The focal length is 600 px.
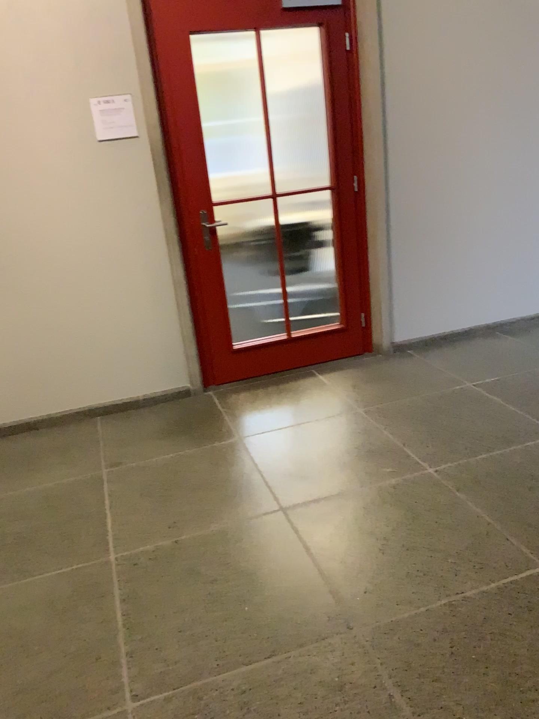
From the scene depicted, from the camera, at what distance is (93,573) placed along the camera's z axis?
2141mm

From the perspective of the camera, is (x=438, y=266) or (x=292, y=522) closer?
(x=292, y=522)

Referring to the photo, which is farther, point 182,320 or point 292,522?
point 182,320

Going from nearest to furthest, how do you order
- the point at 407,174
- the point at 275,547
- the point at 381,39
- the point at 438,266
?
the point at 275,547 → the point at 381,39 → the point at 407,174 → the point at 438,266

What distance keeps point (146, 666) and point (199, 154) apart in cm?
257

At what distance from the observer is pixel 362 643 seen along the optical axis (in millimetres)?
1728

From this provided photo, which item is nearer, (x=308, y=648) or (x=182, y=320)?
(x=308, y=648)

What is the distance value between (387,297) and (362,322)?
23 centimetres

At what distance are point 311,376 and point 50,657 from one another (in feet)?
7.48

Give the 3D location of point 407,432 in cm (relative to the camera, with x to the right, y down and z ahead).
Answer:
(68, 39, 291)

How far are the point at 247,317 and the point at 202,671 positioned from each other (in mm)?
2317

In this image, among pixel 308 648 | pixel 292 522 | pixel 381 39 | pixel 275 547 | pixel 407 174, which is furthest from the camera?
pixel 407 174

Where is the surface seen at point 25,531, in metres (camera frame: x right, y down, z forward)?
(-0.99, 0.73, 2.43)

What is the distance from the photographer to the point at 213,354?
3.68 meters

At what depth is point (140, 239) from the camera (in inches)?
131

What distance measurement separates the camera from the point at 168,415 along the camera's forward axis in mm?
3408

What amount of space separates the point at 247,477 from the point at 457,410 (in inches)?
46.0

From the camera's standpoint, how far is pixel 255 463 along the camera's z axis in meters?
2.80

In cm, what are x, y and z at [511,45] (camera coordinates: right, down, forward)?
(149, -188, 366)

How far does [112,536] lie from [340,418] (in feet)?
4.33

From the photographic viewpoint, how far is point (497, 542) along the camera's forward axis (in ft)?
6.80

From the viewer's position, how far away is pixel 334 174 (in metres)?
3.61

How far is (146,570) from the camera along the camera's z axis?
2.12m
